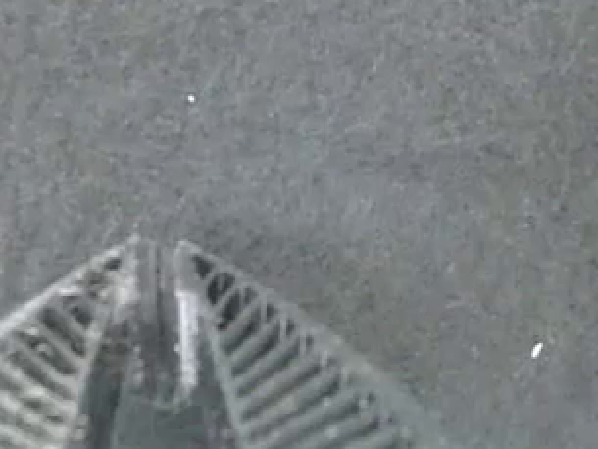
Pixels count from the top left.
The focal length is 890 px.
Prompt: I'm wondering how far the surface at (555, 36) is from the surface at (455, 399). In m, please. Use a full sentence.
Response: The segment joining the surface at (455, 399) and the surface at (555, 36) has a length of 0.062 m.

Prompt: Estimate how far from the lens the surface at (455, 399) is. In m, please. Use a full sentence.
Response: From where the picture was taken, the surface at (455, 399) is about 0.147 m away.

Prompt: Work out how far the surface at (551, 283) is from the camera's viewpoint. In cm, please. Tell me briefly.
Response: The surface at (551, 283) sits 15.2 cm from the camera.

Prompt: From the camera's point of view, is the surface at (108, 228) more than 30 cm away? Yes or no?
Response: no

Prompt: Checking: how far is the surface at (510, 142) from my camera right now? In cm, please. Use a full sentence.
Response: The surface at (510, 142) lies at roughly 15.0 cm from the camera.

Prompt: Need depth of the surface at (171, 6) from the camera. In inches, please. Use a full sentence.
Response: From the viewpoint of this photo, the surface at (171, 6) is 5.3 in away.

